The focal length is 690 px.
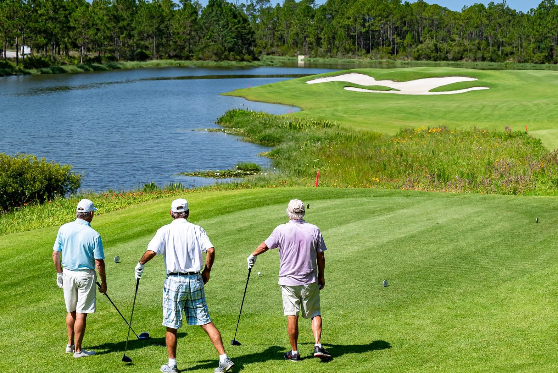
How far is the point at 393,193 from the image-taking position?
2193cm

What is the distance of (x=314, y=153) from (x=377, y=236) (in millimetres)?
23630

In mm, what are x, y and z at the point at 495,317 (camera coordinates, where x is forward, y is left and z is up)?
(10806, -3409, -2057)

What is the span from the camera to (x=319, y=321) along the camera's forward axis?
370 inches

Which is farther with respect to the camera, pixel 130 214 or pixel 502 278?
pixel 130 214

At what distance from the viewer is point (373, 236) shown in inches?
597

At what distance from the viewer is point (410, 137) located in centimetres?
3801

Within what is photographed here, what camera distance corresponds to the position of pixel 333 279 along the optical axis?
494 inches

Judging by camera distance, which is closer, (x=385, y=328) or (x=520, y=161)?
(x=385, y=328)

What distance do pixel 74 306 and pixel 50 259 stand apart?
5.38 m

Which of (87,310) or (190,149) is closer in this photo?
(87,310)

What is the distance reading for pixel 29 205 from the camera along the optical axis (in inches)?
1023

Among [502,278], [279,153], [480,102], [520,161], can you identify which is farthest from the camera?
[480,102]

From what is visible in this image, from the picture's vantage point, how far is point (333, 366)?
904 centimetres

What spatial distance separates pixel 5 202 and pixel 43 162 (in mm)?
2566

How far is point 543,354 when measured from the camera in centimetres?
919

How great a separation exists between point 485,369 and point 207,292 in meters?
5.04

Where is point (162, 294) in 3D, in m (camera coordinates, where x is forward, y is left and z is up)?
(12.09, 2.04, -1.88)

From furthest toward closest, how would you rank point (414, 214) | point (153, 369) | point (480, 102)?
point (480, 102) → point (414, 214) → point (153, 369)

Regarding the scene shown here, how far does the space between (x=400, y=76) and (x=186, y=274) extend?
232 feet

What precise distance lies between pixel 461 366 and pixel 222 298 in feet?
14.3

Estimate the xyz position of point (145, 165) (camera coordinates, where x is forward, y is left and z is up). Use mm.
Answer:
(39925, 7634, 1195)

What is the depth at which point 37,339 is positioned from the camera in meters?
10.3
